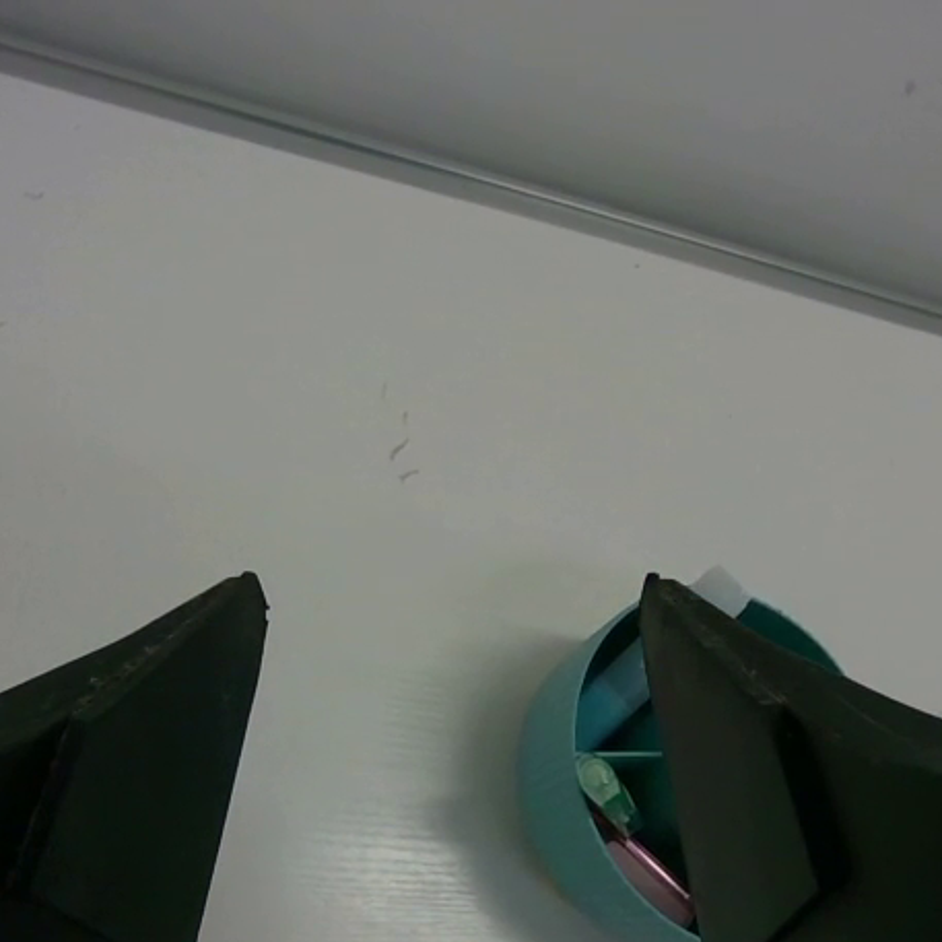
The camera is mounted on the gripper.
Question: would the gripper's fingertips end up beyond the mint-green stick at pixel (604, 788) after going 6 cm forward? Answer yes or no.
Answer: yes

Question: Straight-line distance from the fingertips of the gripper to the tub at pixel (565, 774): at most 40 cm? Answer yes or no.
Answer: yes

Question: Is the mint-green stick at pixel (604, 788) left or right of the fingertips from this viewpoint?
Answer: right

